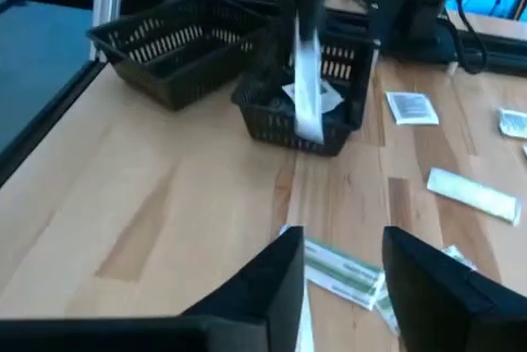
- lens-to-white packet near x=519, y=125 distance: 412 millimeters
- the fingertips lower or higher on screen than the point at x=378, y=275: Higher
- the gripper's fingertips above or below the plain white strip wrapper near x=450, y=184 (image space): Below
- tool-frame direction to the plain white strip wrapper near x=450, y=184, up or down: Down
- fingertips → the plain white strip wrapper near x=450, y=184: 259 millimeters
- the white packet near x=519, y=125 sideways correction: Right by 229 millimeters
